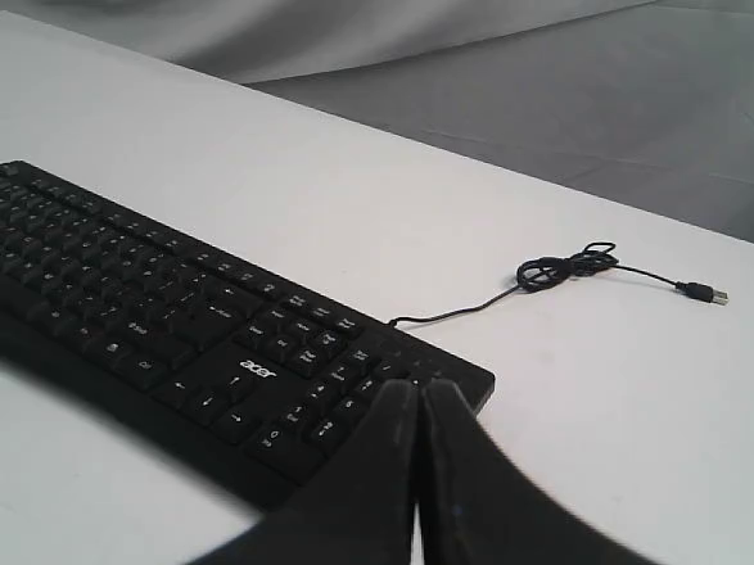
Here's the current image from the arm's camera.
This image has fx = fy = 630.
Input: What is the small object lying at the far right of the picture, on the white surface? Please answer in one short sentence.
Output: It is a USB plug.
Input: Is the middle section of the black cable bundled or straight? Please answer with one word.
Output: Bundled
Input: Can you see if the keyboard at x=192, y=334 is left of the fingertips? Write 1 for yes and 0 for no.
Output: 1
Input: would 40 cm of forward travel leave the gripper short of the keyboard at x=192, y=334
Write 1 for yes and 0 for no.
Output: 0
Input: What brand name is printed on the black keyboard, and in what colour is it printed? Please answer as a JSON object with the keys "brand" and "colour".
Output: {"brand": "acer", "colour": "white"}
